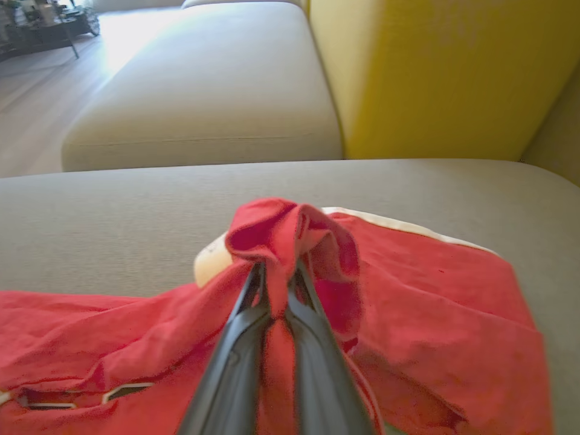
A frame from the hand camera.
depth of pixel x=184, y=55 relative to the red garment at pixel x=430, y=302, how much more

about 609 millimetres

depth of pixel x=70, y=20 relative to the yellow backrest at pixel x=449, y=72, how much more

about 1845 millimetres

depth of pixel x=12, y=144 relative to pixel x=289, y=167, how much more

about 834 millimetres

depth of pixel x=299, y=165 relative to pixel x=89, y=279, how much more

about 156 millimetres

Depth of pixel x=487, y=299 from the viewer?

about 217 millimetres

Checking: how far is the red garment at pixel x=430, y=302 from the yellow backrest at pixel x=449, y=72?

about 409 millimetres

